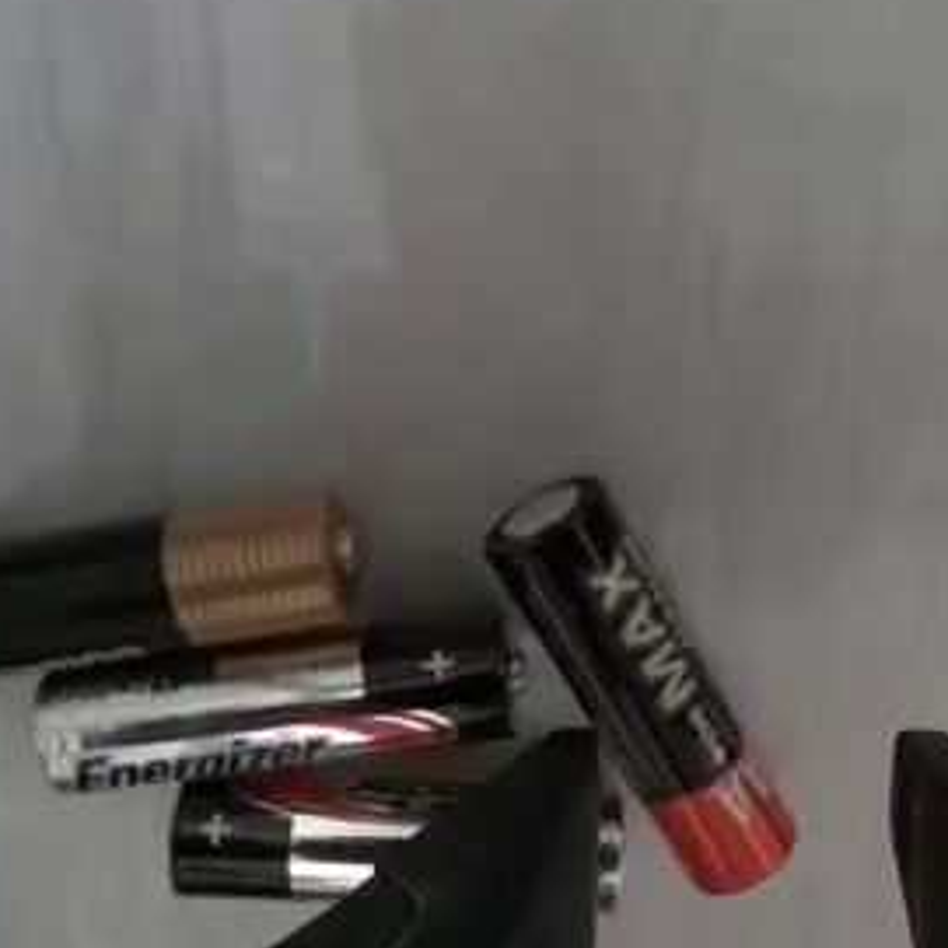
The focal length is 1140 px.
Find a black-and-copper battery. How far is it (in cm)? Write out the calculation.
Pixel: (194, 578)
Endpoints: (87, 529), (105, 657)
Span in the image = sqrt((105 - 87)^2 + (657 - 529)^2) = 129 px
Physical span: about 1.3 cm
Distance from the camera = focal length * physical span / span in the image = 1140 * 1.3 / 129 = 11.5 cm
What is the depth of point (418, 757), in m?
0.126
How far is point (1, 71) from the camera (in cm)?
10.6
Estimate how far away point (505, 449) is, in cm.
12.4
